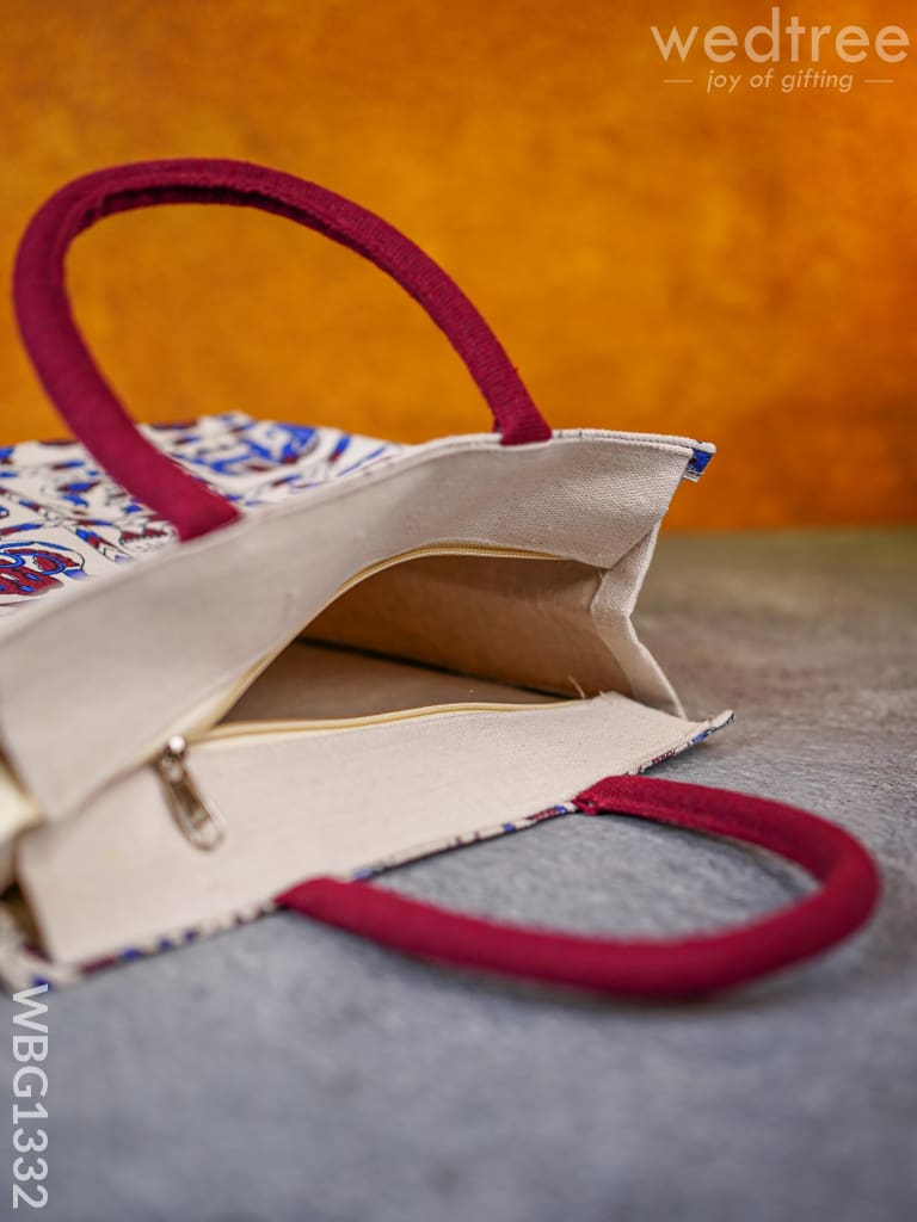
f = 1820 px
Operator: need width of the zipper at 208,713
A: 105 millimetres
B: 52 millimetres
C: 26 millimetres
D: 213 millimetres
Robot: C
Operator: Longest side of the bag handle loop at 633,957 — how long?
A: 599 millimetres
B: 164 millimetres
C: 313 millimetres
Robot: B
Operator: What does the metal zipper slider at 188,797 measure lengthwise?
A: 83 millimetres
B: 129 millimetres
C: 35 millimetres
D: 54 millimetres
Robot: C
Operator: What would you say the width of the metal zipper slider at 188,797 is (millimetres)?
Robot: 10 millimetres.
Operator: Looking at this photo, what's the depth of the metal zipper slider at 188,797?
A: 274 millimetres
B: 555 millimetres
Robot: B
